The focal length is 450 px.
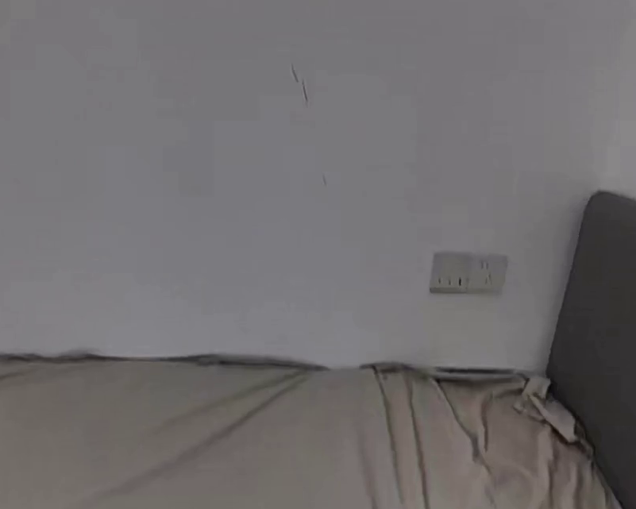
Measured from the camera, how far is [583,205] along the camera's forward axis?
3.069 feet

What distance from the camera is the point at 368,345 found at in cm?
107.3

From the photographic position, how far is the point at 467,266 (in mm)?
1001

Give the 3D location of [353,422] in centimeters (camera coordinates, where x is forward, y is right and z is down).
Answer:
(86.8, 7.0, 33.9)

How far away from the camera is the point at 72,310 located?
3.479ft

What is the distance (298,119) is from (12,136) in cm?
67.8

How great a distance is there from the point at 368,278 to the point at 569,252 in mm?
485

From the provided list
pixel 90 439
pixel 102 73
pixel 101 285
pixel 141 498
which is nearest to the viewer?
pixel 141 498

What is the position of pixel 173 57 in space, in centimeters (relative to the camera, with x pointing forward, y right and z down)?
(88.1, -29.9, -42.1)

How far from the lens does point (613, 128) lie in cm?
87.5

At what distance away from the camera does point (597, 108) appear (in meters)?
0.869

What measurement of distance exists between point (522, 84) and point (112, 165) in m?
0.886

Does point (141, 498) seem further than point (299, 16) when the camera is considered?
No

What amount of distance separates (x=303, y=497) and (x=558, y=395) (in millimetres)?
668

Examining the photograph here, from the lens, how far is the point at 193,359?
109.3 cm

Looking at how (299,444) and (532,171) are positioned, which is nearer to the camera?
(299,444)

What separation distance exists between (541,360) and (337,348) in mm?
544

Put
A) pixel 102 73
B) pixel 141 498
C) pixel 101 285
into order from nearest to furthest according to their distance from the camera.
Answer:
1. pixel 141 498
2. pixel 102 73
3. pixel 101 285

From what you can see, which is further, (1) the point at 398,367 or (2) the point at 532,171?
(1) the point at 398,367

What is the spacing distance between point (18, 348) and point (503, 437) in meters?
1.279

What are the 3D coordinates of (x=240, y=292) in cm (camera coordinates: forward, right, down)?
(103.9, -17.8, 8.4)

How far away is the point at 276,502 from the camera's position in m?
0.660

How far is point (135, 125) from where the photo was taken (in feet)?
3.034
